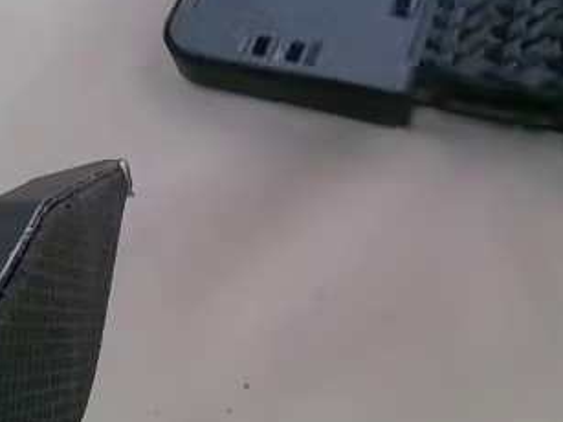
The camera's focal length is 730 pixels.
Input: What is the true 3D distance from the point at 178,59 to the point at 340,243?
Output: ~0.077m
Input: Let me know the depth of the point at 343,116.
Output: ~0.214m
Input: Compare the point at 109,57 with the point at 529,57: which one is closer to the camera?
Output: The point at 529,57
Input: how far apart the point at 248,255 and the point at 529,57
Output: ~0.096m
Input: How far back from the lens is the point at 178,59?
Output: ~0.221m
